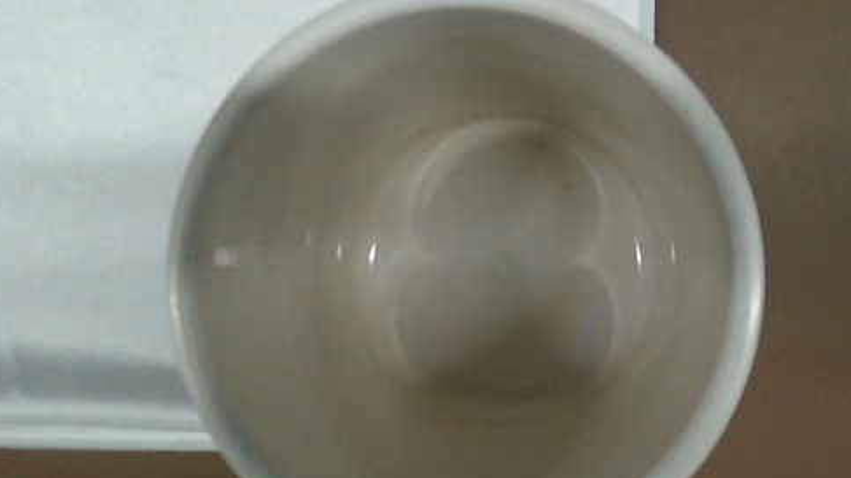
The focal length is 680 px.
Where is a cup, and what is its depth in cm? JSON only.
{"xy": [468, 272], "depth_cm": 19.6}
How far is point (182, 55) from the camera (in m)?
0.365
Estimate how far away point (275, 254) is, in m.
0.148
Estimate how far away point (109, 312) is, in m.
0.382
